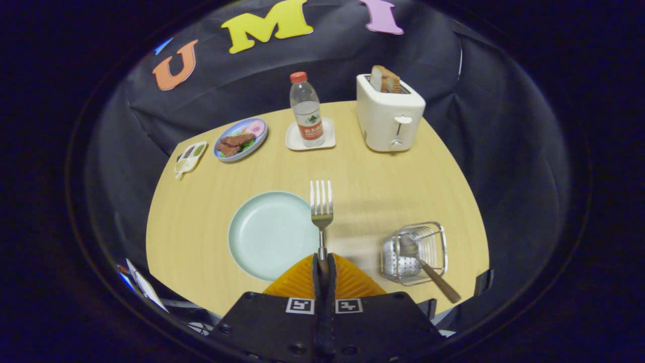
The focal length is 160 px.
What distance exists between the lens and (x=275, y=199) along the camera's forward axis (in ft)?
1.075

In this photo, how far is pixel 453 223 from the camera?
0.266 m

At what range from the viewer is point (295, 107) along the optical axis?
299 mm

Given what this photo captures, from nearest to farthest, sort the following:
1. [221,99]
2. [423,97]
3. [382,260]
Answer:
[382,260] < [221,99] < [423,97]

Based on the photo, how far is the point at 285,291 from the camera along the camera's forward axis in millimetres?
74

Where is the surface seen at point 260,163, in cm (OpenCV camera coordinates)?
(-18.4, -6.7, 41.5)

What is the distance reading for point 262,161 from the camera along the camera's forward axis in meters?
0.417

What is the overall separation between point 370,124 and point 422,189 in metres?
0.204

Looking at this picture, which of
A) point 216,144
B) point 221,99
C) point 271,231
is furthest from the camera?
point 221,99

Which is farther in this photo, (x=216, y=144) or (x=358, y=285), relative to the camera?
(x=216, y=144)

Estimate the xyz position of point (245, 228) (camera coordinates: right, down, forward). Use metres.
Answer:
(-0.175, 0.108, 0.304)

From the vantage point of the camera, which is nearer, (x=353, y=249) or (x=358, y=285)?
(x=358, y=285)

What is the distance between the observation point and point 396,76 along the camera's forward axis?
26.4 centimetres

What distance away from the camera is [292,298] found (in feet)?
0.201

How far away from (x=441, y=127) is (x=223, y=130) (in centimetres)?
112.2

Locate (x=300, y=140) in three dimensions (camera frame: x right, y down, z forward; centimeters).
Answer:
(-7.6, -14.2, 44.2)

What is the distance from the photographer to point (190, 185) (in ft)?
1.333

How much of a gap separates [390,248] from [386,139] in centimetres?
26.4

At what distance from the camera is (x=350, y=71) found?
50.3cm

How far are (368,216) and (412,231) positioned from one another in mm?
95

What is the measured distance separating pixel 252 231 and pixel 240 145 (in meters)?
0.299

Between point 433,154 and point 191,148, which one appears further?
point 191,148

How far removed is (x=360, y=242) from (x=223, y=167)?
17.68 inches
